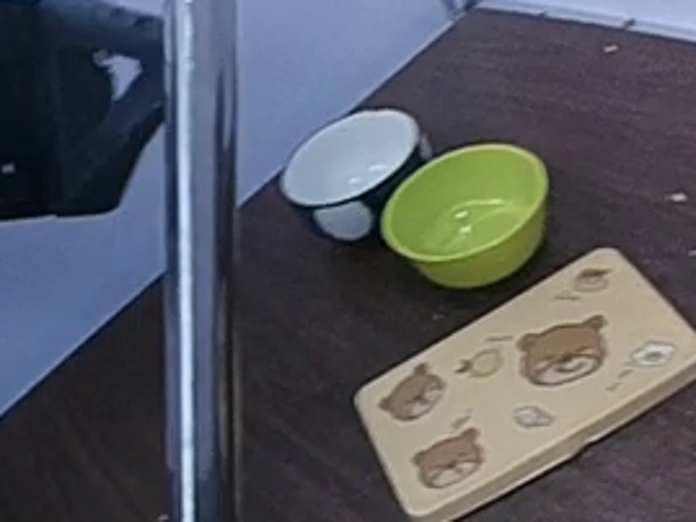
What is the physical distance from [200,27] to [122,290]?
70.7 centimetres

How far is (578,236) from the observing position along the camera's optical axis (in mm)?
586

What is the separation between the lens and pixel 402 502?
0.485 meters

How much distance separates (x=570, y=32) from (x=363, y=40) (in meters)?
0.227

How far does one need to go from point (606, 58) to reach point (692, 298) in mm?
297

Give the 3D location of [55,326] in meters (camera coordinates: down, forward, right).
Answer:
(0.058, 0.751, -0.260)

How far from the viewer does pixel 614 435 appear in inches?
18.12

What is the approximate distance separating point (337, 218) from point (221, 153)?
530 millimetres

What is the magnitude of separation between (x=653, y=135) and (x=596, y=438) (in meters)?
0.270

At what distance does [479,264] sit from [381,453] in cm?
13.4

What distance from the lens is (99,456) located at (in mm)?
619

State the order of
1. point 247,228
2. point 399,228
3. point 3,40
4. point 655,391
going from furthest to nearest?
point 247,228, point 399,228, point 655,391, point 3,40

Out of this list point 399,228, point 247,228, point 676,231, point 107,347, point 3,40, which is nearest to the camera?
point 3,40

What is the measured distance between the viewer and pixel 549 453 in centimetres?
45.7

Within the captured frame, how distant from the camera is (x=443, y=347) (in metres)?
0.545

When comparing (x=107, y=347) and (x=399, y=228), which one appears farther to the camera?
(x=107, y=347)

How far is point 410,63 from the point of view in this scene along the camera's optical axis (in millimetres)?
865

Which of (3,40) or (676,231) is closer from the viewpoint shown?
(3,40)

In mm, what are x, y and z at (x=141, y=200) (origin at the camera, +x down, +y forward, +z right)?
(-55, 771, -184)

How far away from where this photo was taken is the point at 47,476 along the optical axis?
2.045 ft

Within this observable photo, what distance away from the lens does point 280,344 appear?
0.630m

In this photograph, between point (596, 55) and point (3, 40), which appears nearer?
point (3, 40)

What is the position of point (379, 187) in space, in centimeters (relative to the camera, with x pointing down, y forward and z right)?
(-5.1, 61.2, 2.2)
